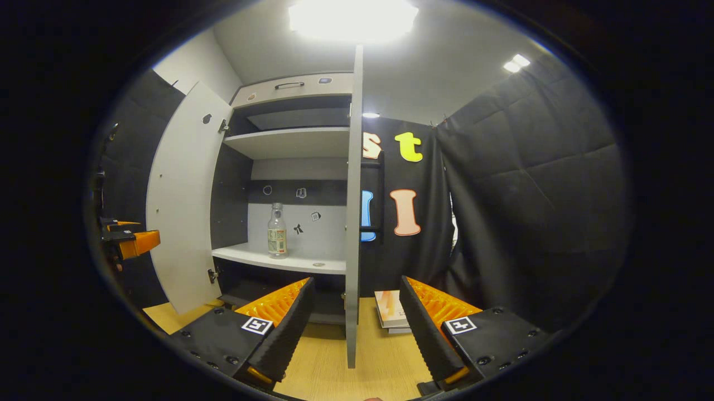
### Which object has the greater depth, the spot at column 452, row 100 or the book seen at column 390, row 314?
the spot at column 452, row 100

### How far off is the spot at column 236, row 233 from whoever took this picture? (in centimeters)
61.3 centimeters

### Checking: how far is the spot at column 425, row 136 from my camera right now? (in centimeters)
112.2 centimeters

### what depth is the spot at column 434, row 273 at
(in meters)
0.946 meters

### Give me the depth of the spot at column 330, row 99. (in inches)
21.4 inches

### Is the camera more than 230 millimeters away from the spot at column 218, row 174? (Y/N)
Y

